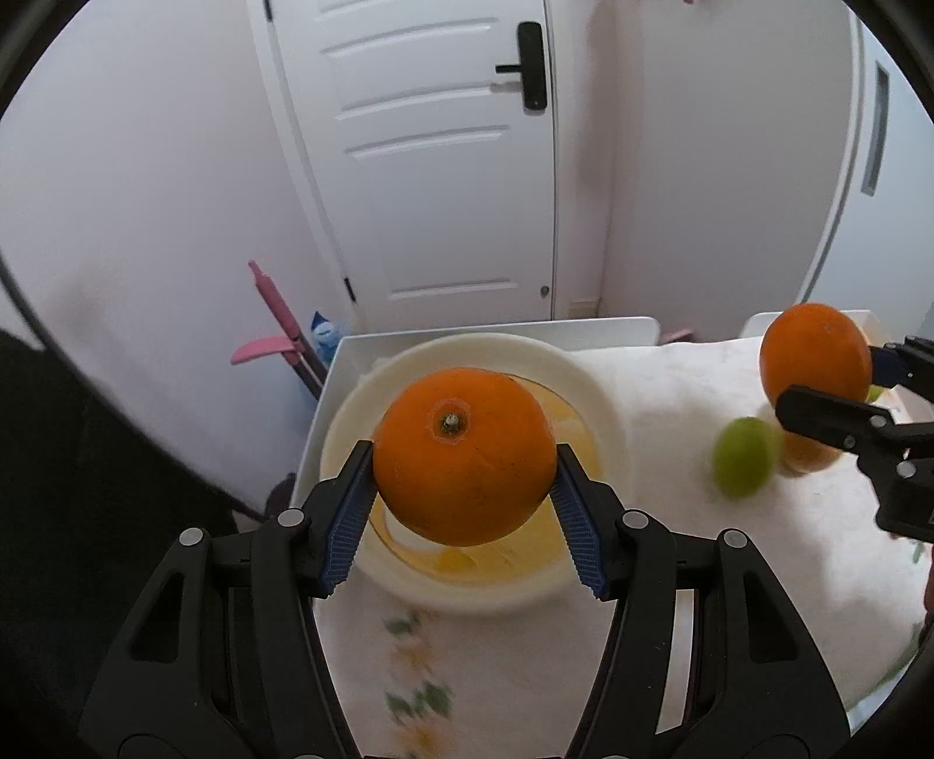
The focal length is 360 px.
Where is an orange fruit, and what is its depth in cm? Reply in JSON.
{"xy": [465, 452], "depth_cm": 8.5}
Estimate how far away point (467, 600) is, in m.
0.153
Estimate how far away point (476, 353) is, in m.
0.278
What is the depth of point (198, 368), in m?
0.586
